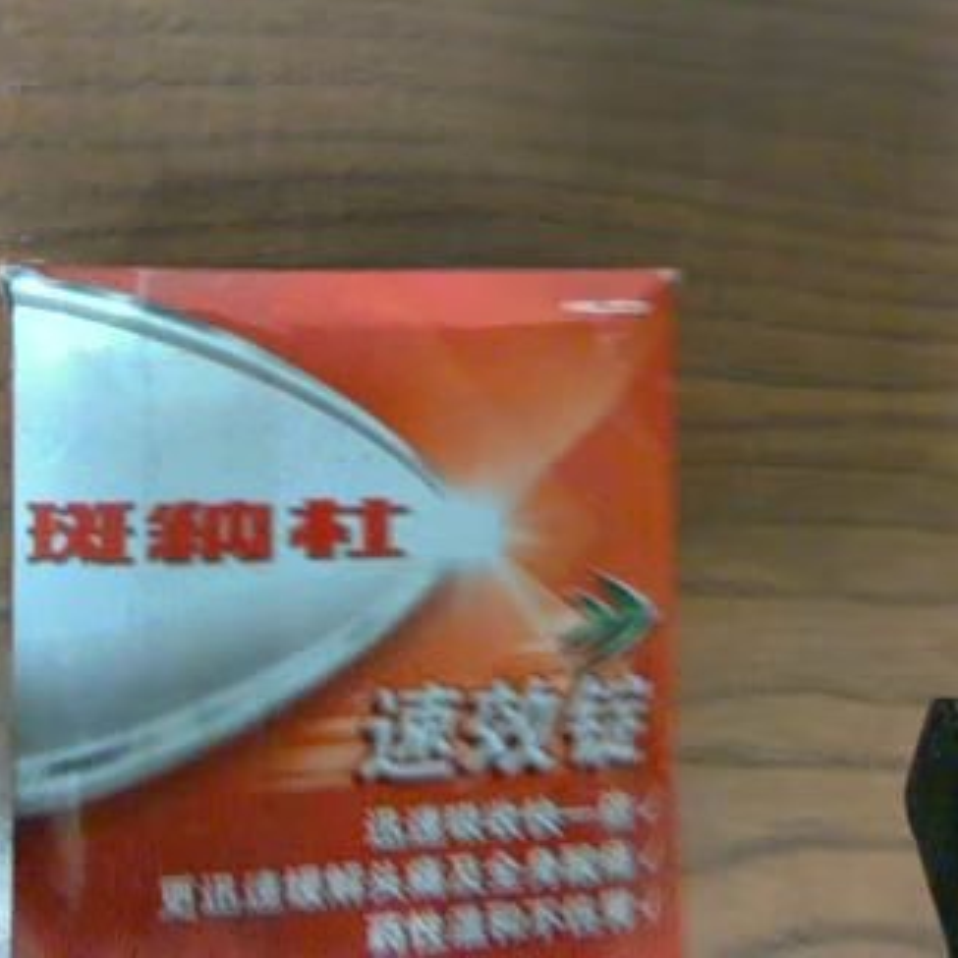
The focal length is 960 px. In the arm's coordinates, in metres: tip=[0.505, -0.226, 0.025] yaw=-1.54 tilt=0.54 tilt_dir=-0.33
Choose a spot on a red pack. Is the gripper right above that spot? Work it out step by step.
Red pack: pixel (343, 476)
Spot straight below the gripper: (434, 774)
Gap right in the picture: about -0.009 m
Gap up in the picture: about 0.029 m
Picture right, in the arm's axes = (cos(yaw), sin(yaw)) = (cos(-1.54), sin(-1.54)) = (0.031, -1.000)
Picture up, in the arm's axes = (-sin(yaw), cos(yaw)) = (1.000, 0.031)
Move = gap right * picture right + gap up * picture up = -0.009 * (0.031, -1.000) + 0.029 * (1.000, 0.031) = (0.029, 0.010) m
Target = tip + move = (0.505, -0.226) + (0.029, 0.010) = (0.534, -0.216) m
Distance to move = sqrt(0.029^2 + 0.010^2) = 0.031 m
Lined up (within 0.02 m)? 0.031 >= 0.02, so no
